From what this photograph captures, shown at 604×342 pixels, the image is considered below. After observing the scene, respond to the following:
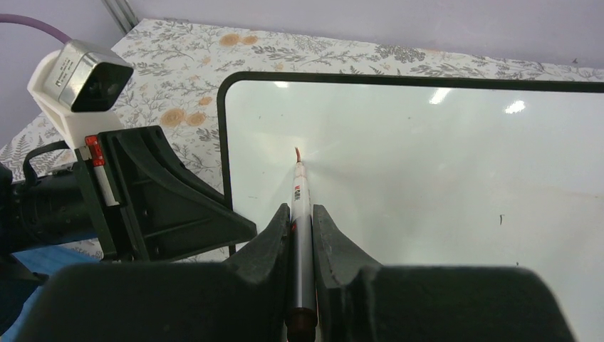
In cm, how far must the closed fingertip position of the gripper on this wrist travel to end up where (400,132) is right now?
8.7

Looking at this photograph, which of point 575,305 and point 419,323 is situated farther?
point 575,305

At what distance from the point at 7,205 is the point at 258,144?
177 mm

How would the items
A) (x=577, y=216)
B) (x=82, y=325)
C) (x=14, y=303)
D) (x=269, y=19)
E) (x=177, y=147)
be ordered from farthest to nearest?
(x=269, y=19)
(x=177, y=147)
(x=14, y=303)
(x=577, y=216)
(x=82, y=325)

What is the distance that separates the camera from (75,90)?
19.2cm

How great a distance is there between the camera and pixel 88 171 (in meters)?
0.20

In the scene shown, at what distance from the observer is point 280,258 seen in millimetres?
85

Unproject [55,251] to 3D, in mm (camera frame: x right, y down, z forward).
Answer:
(-284, 87, 347)

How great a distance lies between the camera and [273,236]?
0.333 ft

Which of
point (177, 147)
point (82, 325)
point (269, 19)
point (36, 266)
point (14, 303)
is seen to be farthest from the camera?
point (269, 19)

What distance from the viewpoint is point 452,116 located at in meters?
0.18

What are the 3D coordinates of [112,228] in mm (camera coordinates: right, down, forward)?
(-130, 37, 207)

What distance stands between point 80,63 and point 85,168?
66 mm

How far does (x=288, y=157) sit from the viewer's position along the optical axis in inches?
8.36

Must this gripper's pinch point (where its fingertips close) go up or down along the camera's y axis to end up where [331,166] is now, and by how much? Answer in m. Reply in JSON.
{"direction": "up", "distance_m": 0.024}

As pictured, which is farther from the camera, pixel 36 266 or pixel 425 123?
pixel 36 266

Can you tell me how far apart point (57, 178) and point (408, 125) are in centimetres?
24.2

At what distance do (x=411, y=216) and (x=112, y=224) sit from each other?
0.20 m

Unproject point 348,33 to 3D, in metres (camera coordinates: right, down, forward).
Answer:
(0.076, -0.245, 0.532)

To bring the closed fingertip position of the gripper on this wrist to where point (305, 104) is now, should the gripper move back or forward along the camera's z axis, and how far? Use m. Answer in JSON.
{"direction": "forward", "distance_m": 0.048}

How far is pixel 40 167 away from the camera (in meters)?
0.45

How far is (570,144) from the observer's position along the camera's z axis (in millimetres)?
169

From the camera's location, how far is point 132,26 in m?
0.68

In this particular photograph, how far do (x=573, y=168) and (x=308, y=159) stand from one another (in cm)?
15.4

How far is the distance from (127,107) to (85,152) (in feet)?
1.16

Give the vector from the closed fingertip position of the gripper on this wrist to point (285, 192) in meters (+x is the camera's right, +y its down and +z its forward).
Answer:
(-0.013, -0.006, 0.073)

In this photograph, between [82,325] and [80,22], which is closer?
[82,325]
